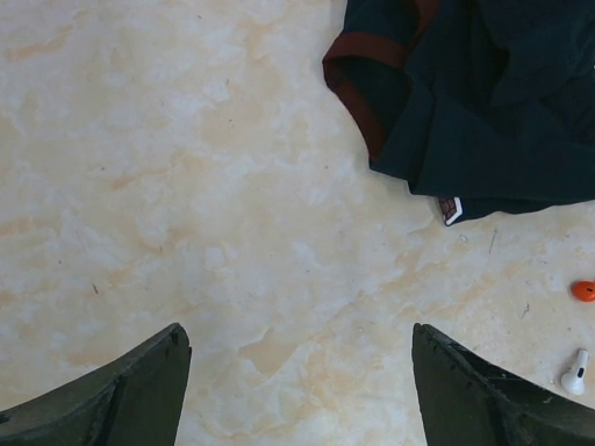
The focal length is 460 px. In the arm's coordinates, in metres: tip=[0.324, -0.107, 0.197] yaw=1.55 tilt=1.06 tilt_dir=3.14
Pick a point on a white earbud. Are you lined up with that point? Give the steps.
White earbud: at (573, 381)
Going straight down, the gripper lands at: (310, 351)
Offset right in the image ≈ 0.182 m
Offset up in the image ≈ -0.021 m
Image right, in the arm's axes = (cos(yaw), sin(yaw)) = (cos(1.55), sin(1.55)) = (0.021, 1.000)
Image up, in the arm's axes = (-sin(yaw), cos(yaw)) = (-1.000, 0.021)
Move = offset right × image right + offset up × image up = 0.182 × (0.021, 1.000) + (-0.021) × (-1.000, 0.021) = (0.025, 0.182) m
New position = tip + move = (0.324, -0.107) + (0.025, 0.182) = (0.349, 0.075) m
Distance to move = √(0.025² + 0.182²) = 0.184 m
Lined up (within 0.02 m)? 0.184 ≥ 0.02, so no
